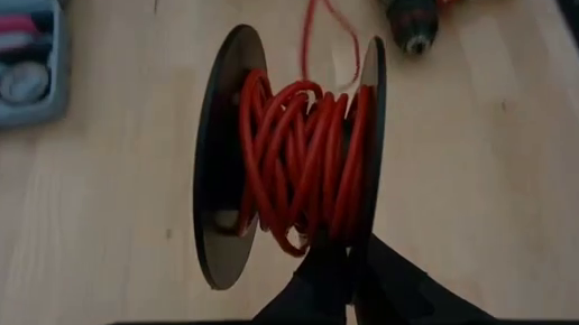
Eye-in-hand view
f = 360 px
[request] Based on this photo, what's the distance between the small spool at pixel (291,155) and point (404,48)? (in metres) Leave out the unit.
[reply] 0.27
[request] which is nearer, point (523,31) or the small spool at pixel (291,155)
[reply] small spool at pixel (291,155)
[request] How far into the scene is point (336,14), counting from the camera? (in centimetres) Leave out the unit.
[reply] 37
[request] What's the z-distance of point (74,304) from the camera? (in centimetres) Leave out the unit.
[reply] 26
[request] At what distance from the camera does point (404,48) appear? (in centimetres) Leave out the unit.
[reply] 33
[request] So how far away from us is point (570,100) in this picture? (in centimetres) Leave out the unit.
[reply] 32
